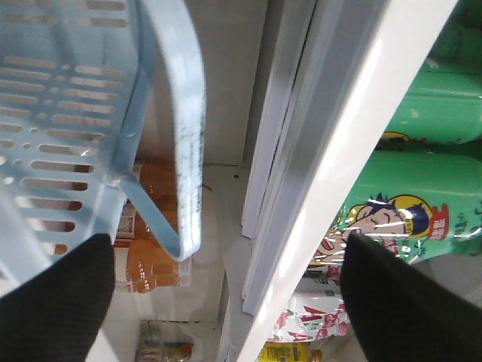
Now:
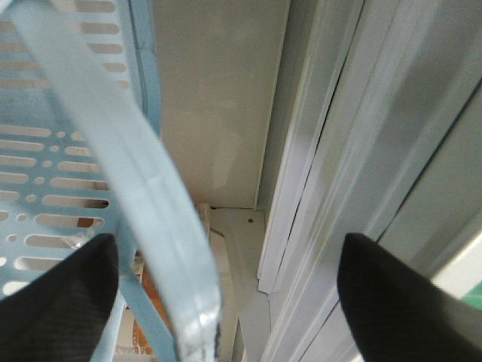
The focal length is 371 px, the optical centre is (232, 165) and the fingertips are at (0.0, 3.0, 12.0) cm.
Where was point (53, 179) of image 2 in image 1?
[60, 102]
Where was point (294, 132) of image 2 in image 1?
[275, 71]
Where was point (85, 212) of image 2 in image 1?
[89, 129]
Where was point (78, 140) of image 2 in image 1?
[81, 72]
